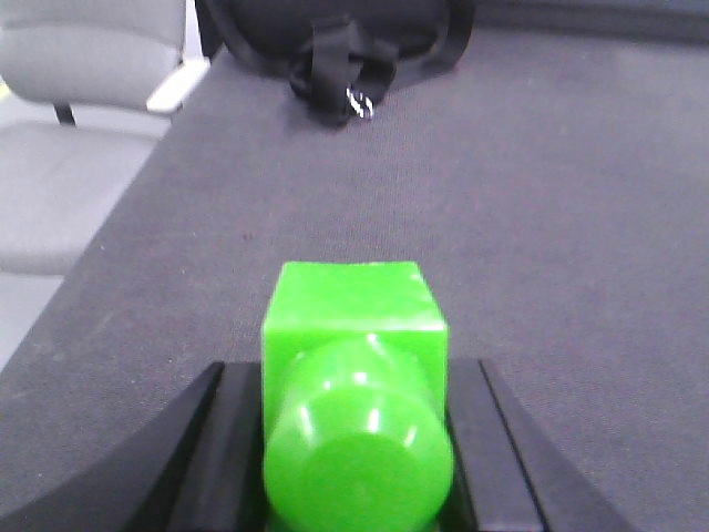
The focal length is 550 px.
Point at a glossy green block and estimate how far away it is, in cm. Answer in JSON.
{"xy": [358, 460], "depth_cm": 7.6}
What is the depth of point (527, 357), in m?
0.367
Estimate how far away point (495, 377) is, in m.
0.100
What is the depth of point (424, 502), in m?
0.078
